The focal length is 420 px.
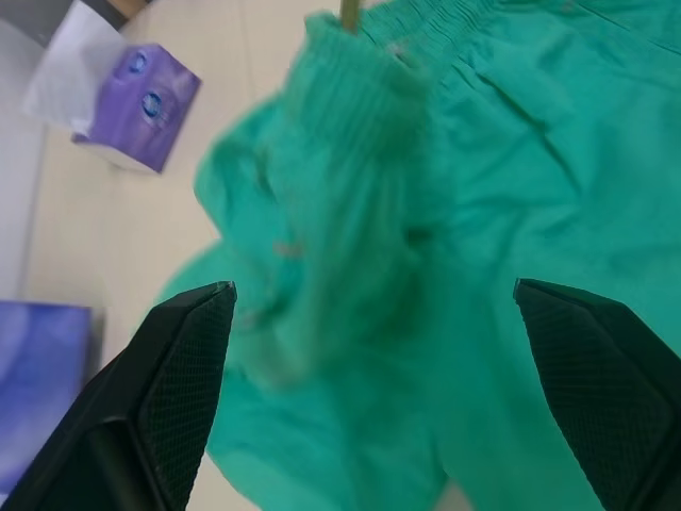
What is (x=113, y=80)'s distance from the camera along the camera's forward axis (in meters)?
0.411

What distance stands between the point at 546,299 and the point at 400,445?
0.137 m

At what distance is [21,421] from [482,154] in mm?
388

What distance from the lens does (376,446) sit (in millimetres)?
201

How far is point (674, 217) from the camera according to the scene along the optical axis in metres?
0.183

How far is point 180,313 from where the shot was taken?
3.00 inches

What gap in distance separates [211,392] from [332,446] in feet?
0.445

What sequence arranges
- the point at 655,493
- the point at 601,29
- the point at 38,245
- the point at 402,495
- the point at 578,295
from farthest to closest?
1. the point at 38,245
2. the point at 601,29
3. the point at 402,495
4. the point at 578,295
5. the point at 655,493

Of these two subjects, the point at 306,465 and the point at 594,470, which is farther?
the point at 306,465

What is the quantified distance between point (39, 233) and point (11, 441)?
332 mm

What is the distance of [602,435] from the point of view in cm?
7.1

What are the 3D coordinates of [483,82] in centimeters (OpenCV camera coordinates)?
(8.2, -10.1, 23.8)

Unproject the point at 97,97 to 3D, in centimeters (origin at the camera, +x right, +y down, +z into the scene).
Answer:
(-24.4, -16.1, 41.2)

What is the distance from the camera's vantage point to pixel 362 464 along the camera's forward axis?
7.81 inches

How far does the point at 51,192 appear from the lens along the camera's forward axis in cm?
56.9

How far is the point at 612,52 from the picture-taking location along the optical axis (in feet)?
0.759

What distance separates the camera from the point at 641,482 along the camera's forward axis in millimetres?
62

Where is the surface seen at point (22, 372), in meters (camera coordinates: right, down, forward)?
(-0.259, 0.093, 0.334)

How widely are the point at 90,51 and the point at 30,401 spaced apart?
31.9 centimetres

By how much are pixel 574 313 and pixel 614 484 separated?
29 mm

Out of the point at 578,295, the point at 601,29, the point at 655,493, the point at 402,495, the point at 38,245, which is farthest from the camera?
the point at 38,245

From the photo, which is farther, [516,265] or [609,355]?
[516,265]
